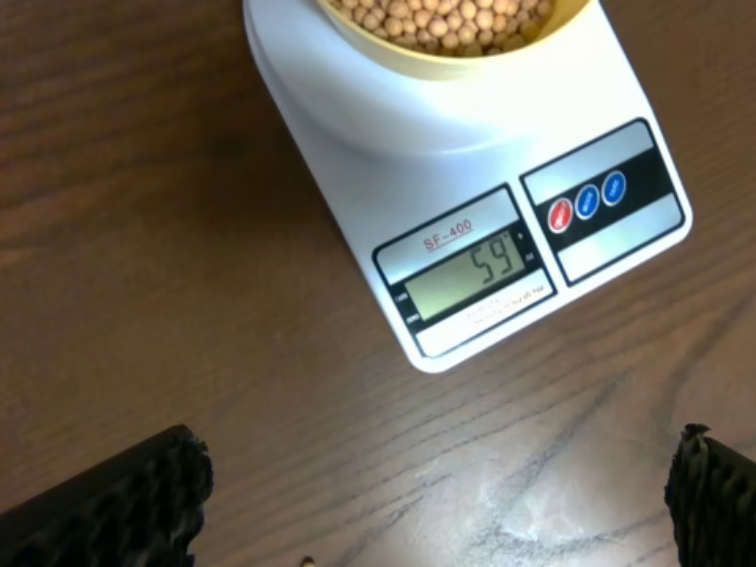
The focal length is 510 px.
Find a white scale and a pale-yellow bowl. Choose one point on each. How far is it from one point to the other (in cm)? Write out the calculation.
White scale: at (500, 181), depth ≈ 22.4 cm
Pale-yellow bowl: at (422, 65), depth ≈ 17.7 cm
Offset in the image plane ≈ 4.4 cm
Depth offset = 22.4 − 17.7 = 4.7 cm
Straight-line distance = √(offset in the image plane² + depth offset²) = √(4.4² + 4.7²) = 6.4 cm
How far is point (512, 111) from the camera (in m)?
0.214
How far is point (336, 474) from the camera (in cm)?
23.3
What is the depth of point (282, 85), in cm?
20.4
